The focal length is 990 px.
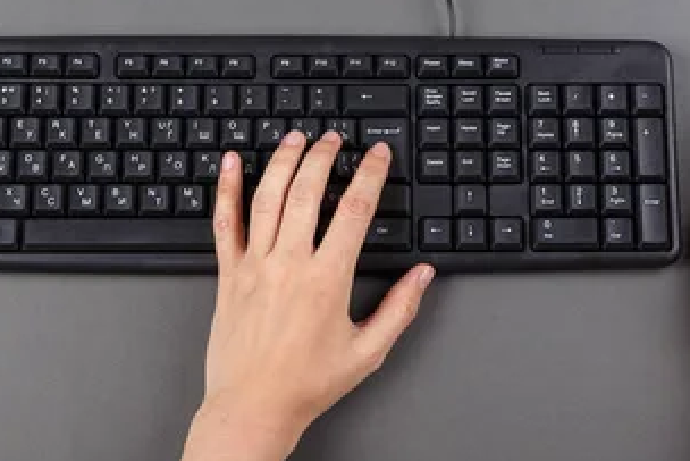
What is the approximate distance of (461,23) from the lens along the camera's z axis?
697 mm

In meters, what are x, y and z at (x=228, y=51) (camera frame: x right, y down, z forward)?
(-0.08, -0.12, 0.68)

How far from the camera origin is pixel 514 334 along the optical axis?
0.66 m

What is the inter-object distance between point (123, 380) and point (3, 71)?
224 mm

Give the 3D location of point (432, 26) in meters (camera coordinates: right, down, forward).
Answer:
(0.06, -0.14, 0.70)

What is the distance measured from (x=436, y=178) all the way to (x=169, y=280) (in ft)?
0.63

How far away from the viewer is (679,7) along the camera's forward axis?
69 cm

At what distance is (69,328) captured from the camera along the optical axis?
26.6 inches

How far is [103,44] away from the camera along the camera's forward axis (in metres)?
0.69

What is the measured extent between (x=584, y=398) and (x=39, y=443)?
36 centimetres

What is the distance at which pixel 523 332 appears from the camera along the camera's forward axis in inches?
25.9

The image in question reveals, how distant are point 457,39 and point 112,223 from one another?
26cm

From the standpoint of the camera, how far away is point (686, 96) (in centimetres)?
68

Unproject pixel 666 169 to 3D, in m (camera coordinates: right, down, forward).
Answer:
(0.22, -0.04, 0.65)

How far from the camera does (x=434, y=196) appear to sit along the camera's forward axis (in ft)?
2.15

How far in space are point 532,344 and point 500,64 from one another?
0.19 meters

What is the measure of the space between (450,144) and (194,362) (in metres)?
0.22

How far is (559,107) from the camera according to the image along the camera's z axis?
0.66m
